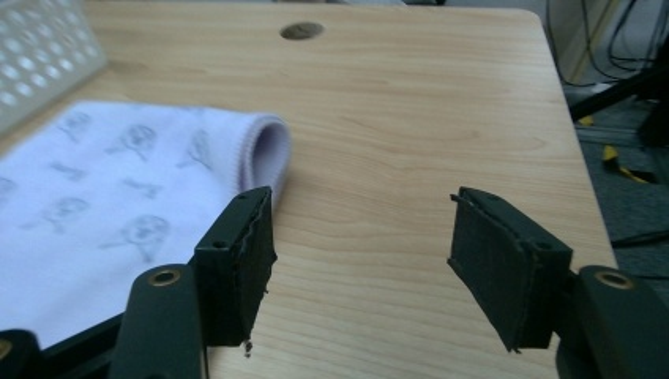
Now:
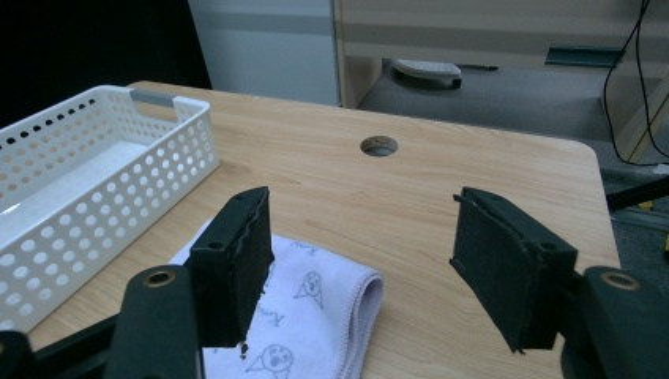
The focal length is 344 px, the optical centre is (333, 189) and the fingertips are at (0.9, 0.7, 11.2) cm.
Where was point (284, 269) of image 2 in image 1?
[167, 138]
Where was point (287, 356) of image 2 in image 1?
[162, 226]
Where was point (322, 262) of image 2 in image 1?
[210, 118]
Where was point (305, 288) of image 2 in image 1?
[190, 152]
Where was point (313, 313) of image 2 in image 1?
[200, 177]
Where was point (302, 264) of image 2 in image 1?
[187, 126]
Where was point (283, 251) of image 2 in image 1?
[164, 119]
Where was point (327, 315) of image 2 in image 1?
[215, 174]
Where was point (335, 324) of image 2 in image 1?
[223, 181]
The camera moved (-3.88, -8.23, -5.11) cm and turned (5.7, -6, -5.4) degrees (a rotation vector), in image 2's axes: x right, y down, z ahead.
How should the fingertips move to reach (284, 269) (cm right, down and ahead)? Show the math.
In image 1: (167, 138)
Lens distortion: small
Corrected for the turn = (167, 138) rotated by (-5.7, 6, 5.4) degrees = (215, 161)
Disparity in y = 161 - 269 = -108 px
Pixels from centre = 161 - 189 = -28 px
Depth = (focal length * move down - pixels from centre * move ahead) / disparity = (344 * (-8.23) - (-28) * (-5.11)) / (-108) = (-2831.12 - 143.08) / (-108) = -2974.2 / (-108) = 27.5 cm
Right of the camera = (x - centre x) * depth / focal length = (284 - 333) * 27.5 / 344 = -3.9 cm
Down from the camera = (y - centre y) * depth / focal length = (269 - 189) * 27.5 / 344 = 6.4 cm
From the fingertips = (right, down, depth) - fingertips = (-3.9, 6.4, 27.5) - (0.9, 0.7, 11.2) = (-4.8, 5.7, 16.3) cm
Would the fingertips close on that exact spot? no
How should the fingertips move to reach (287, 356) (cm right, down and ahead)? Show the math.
In image 1: (162, 226)
Lens distortion: small
Corrected for the turn = (162, 226) rotated by (-5.7, 6, 5.4) degrees = (199, 244)
Disparity in y = 244 - 356 = -112 px
Pixels from centre = 244 - 189 = 55 px
Depth = (focal length * move down - pixels from centre * move ahead) / disparity = (344 * (-8.23) - 55 * (-5.11)) / (-112) = (-2831.12 - (-281.05)) / (-112) = -2550.07 / (-112) = 22.8 cm
Right of the camera = (x - centre x) * depth / focal length = (287 - 333) * 22.8 / 344 = -3.0 cm
Down from the camera = (y - centre y) * depth / focal length = (356 - 189) * 22.8 / 344 = 11.1 cm
From the fingertips = (right, down, depth) - fingertips = (-3.0, 11.1, 22.8) - (0.9, 0.7, 11.2) = (-3.9, 10.4, 11.6) cm
Would the fingertips close on that exact spot? no
